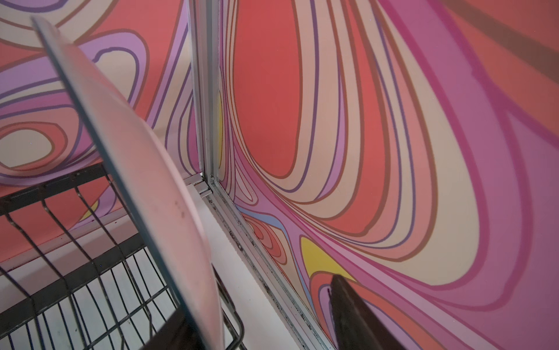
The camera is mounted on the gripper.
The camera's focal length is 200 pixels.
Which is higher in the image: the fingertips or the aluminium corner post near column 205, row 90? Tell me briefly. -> In the image, the aluminium corner post near column 205, row 90 appears higher than the fingertips.
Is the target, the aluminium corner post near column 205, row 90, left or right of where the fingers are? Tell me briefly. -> Left, as far as I can tell.
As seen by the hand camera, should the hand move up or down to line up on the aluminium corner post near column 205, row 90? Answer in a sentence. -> I'd say up.
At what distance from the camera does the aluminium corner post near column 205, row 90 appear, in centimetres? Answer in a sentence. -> It's roughly 36.2 cm from the lens.
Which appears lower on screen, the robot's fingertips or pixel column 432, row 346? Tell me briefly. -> Pixel column 432, row 346 is lower in the picture.
